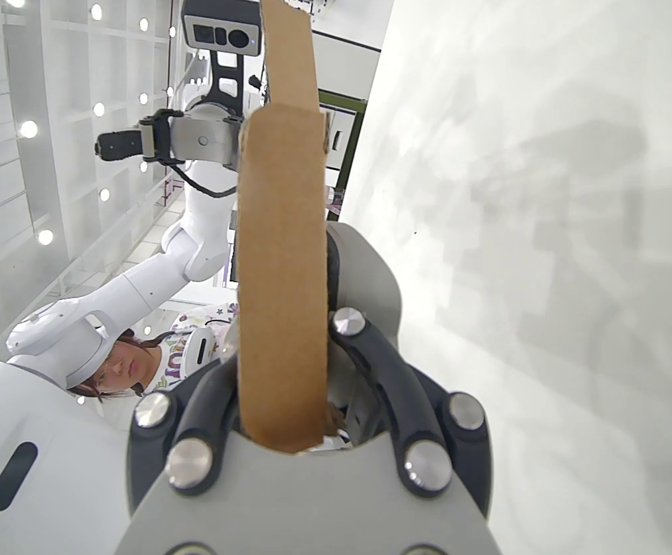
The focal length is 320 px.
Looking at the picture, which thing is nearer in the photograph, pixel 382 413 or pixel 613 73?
pixel 382 413

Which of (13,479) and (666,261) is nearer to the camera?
(666,261)

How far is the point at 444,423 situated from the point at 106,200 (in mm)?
6972

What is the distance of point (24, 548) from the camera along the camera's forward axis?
0.286 metres

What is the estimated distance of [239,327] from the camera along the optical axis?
76 mm

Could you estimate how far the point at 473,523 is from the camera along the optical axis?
56 mm

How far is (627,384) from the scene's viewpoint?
143 mm

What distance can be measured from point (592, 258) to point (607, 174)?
44 mm

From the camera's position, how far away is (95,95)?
445.2 cm

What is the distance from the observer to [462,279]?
0.903 ft

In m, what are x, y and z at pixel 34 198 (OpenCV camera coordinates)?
(-4.363, -1.107, 4.146)

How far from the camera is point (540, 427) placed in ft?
0.620

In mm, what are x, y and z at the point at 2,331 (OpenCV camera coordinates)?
(-4464, 758, 3932)

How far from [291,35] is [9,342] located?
25.38 inches

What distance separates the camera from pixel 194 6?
0.724ft

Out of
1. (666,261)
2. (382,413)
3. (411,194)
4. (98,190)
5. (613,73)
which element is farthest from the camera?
(98,190)

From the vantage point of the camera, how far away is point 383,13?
7.256 ft

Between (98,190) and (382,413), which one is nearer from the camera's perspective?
(382,413)

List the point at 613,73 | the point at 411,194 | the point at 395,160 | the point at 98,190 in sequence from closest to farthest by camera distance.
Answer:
the point at 613,73
the point at 411,194
the point at 395,160
the point at 98,190

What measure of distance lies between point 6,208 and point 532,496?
574.6 cm

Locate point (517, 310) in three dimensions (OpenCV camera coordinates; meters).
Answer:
(0.120, 0.021, 0.212)

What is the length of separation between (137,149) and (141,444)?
9.68 inches

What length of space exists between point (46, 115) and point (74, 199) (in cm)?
130.9
